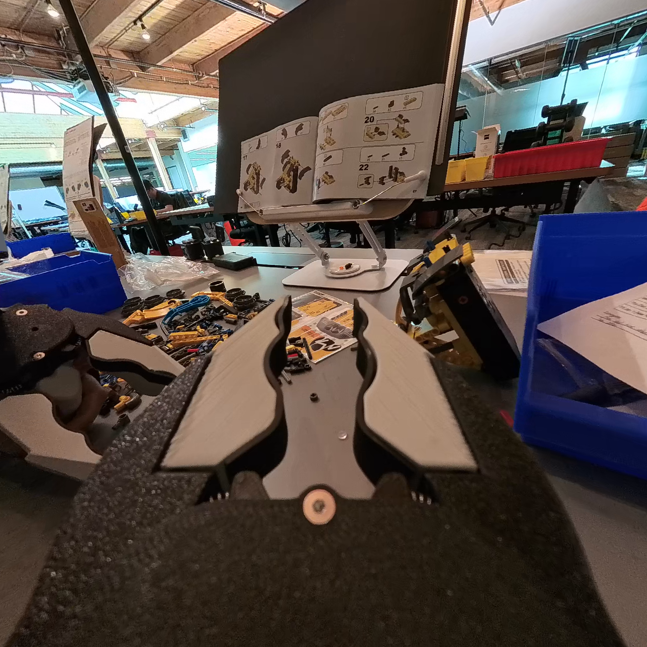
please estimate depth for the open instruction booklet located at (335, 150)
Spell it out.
Forty centimetres.
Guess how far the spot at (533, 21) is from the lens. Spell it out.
Four hundred forty-eight centimetres.
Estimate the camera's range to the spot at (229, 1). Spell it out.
Three hundred sixty-seven centimetres.
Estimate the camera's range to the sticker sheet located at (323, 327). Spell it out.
Thirty-nine centimetres.
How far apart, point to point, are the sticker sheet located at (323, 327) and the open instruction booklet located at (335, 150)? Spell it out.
Twenty-five centimetres.
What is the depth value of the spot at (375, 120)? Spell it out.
Thirty-seven centimetres.
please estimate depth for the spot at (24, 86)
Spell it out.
Four hundred eighty-one centimetres.
